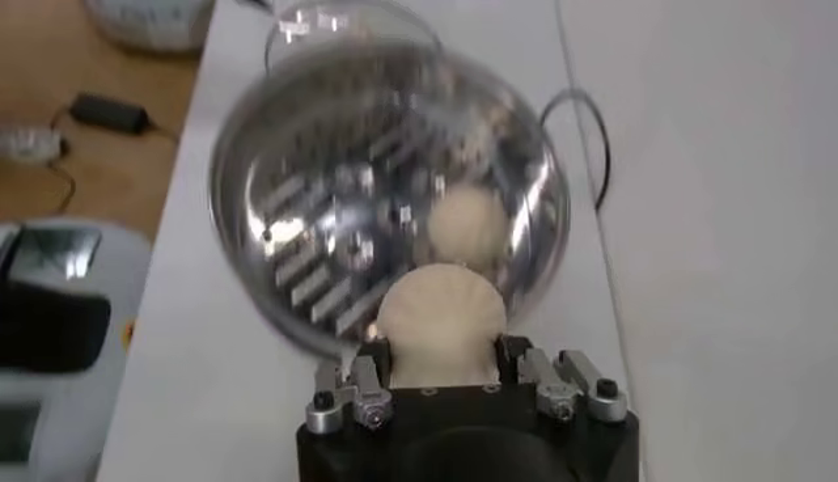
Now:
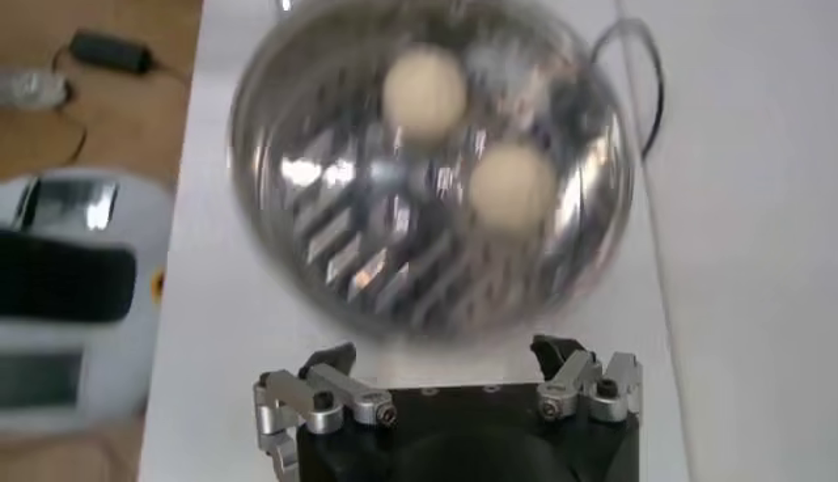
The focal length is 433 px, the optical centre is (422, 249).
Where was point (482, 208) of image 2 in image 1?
[440, 242]
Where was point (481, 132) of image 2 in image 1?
[439, 177]
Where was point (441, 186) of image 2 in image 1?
[403, 222]
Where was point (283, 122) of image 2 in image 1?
[262, 163]
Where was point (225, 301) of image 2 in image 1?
[196, 335]
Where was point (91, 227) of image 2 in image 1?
[69, 275]
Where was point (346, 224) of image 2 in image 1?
[312, 255]
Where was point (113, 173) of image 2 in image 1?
[97, 224]
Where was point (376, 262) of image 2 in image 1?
[340, 288]
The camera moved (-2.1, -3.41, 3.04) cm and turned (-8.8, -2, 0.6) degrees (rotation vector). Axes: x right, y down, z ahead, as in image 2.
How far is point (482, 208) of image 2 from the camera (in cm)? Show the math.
Match in image 1: (440, 242)
Lens distortion: small
Without the rotation = (440, 242) rotated by (8.8, 2, -0.6) degrees = (455, 174)
Disparity in y = 174 − 208 = -34 px
Pixels from centre = 174 − 249 = -75 px
Depth = (focal length × move down − pixels from centre × move ahead) ÷ disparity = (433 × (-3.41) − (-75) × 3.04) ÷ (-34) = (-1476.53 − (-228)) ÷ (-34) = -1248.53 ÷ (-34) = 36.7 cm
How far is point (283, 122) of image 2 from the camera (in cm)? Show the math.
Match in image 1: (262, 163)
Lens distortion: small
Without the rotation = (262, 163) rotated by (8.8, 2, -0.6) degrees = (271, 94)
Disparity in y = 94 − 122 = -28 px
Pixels from centre = 94 − 249 = -155 px
Depth = (focal length × move down − pixels from centre × move ahead) ÷ disparity = (433 × (-3.41) − (-155) × 3.04) ÷ (-28) = (-1476.53 − (-471.2)) ÷ (-28) = -1005.33 ÷ (-28) = 35.9 cm
